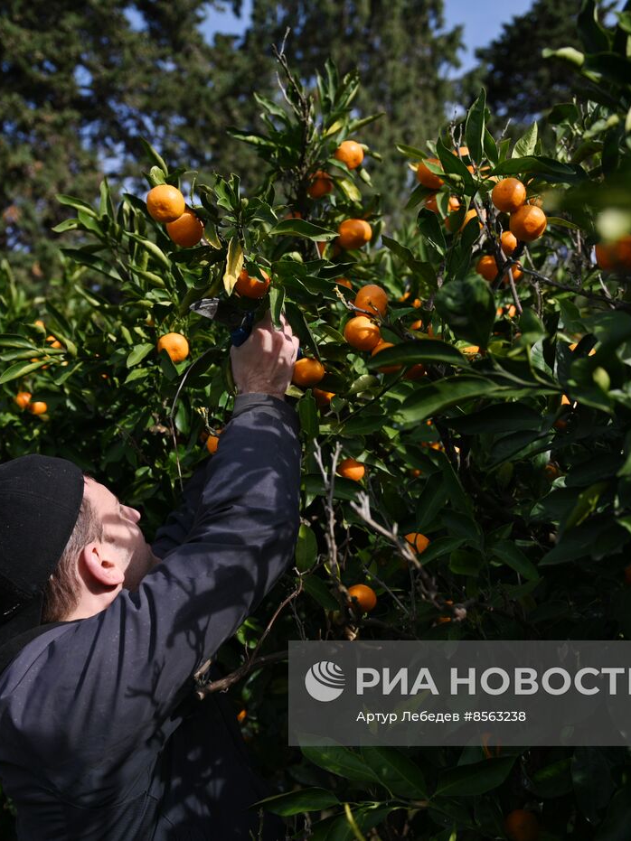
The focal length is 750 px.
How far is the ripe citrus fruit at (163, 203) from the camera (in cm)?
133.8
